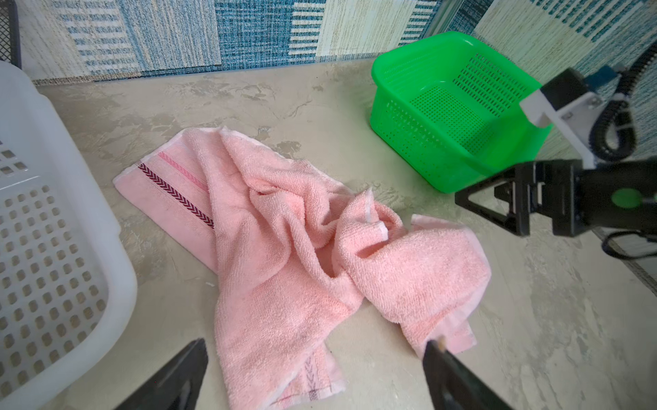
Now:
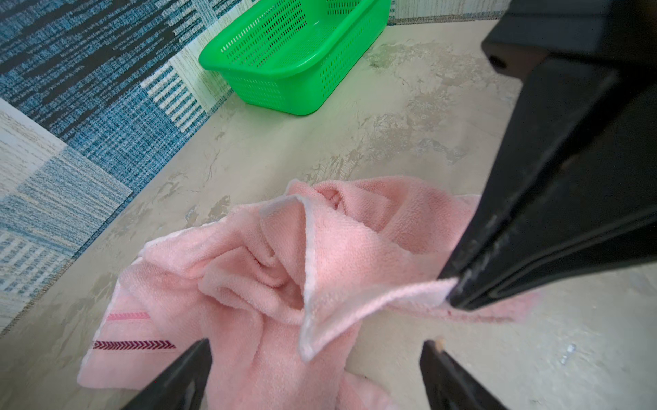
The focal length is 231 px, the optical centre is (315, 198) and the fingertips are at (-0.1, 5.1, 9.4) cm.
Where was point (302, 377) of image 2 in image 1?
[298, 320]
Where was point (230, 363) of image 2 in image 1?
[253, 270]
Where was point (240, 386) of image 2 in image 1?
[250, 290]
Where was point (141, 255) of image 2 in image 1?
[219, 133]
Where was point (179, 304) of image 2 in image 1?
[233, 198]
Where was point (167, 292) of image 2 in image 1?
[226, 179]
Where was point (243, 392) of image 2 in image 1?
[248, 295]
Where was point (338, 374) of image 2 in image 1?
[322, 338]
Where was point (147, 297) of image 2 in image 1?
[213, 172]
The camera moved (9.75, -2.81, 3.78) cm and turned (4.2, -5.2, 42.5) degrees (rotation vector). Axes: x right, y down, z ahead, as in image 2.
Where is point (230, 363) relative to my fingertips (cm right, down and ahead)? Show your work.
Match in image 1: (253, 270)
Lens distortion: small
Without the rotation = (253, 270) rotated by (-4.2, 5.2, -42.5) degrees = (343, 303)
Disparity in x = 343 − 230 = 113 px
Pixels from centre = 343 − 315 = 28 px
Depth = (focal length × move right − pixels from centre × move ahead) ÷ disparity = (231 × 9.75 − 28 × 3.78) ÷ 113 = (2252.25 − 105.84) ÷ 113 = 2146.41 ÷ 113 = 19.0 cm
Right of the camera ≈ -7.0 cm
Down from the camera ≈ 12.8 cm
From the fingertips = (right, down, depth) − fingertips = (-7.0, 12.8, 19.0) − (-0.1, 5.1, 9.4) = (-6.9, 7.7, 9.6) cm
If I closed now, would that point be between the fingertips? no
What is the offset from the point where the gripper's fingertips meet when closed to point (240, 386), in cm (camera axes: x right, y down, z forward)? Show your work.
Match in image 1: (250, 290)
Lens distortion: small
Without the rotation = (250, 290) rotated by (-4.2, 5.2, -42.5) degrees = (355, 321)
Disparity in x = 355 − 240 = 115 px
Pixels from centre = 355 − 315 = 40 px
Depth = (focal length × move right − pixels from centre × move ahead) ÷ disparity = (231 × 9.75 − 40 × 3.78) ÷ 115 = (2252.25 − 151.2) ÷ 115 = 2101.05 ÷ 115 = 18.3 cm
Right of the camera ≈ -6.0 cm
Down from the camera ≈ 14.0 cm
From the fingertips = (right, down, depth) − fingertips = (-6.0, 14.0, 18.3) − (-0.1, 5.1, 9.4) = (-5.9, 8.9, 8.9) cm
If I closed now, would that point be between the fingertips? no
